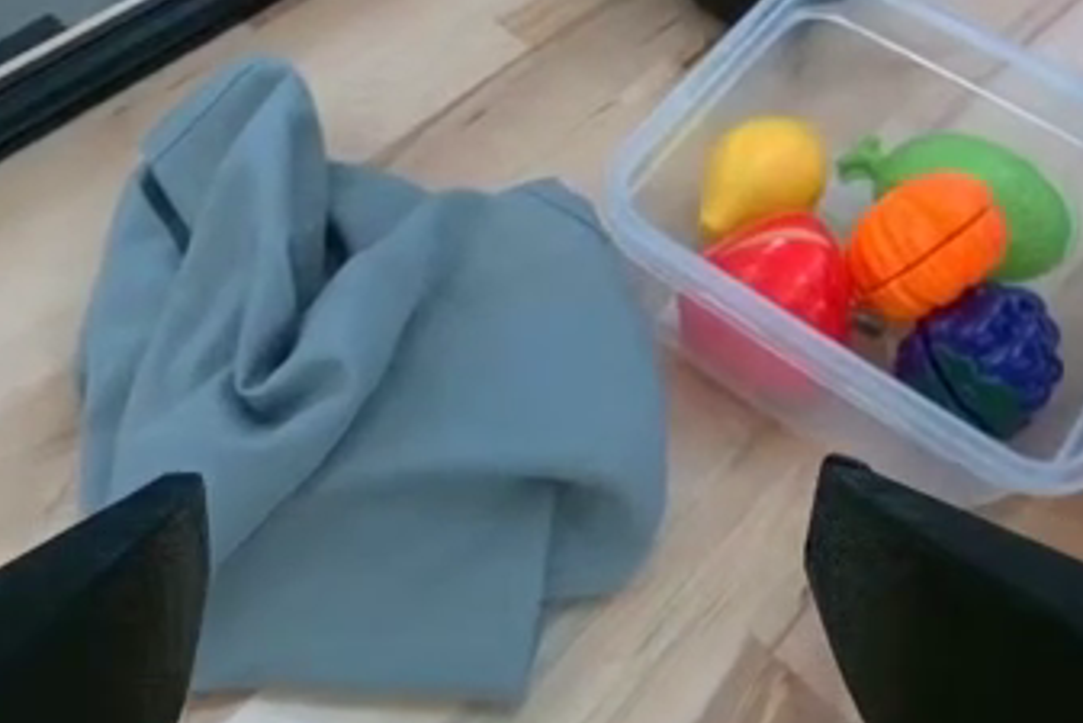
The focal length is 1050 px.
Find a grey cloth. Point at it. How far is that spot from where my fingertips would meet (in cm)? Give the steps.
Where the fingertips would meet: at (502, 514), depth ≈ 11.0 cm
Grey cloth: at (371, 351), depth ≈ 29.2 cm
Ahead = object depth - fingertip depth = 29.2 - 11.0 = 18.2 cm
Right of the fingertips ≈ -2.0 cm
Down from the fingertips ≈ -1.3 cm
Distance = sqrt(ahead^2 + right^2 + down^2) = sqrt(18.2^2 + (-2.0)^2 + (-1.3)^2) = 18.4 cm
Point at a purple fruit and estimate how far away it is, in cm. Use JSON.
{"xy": [978, 355], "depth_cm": 32.8}
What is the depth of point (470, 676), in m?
0.298
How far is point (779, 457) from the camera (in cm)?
35.9
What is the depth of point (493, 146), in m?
0.428
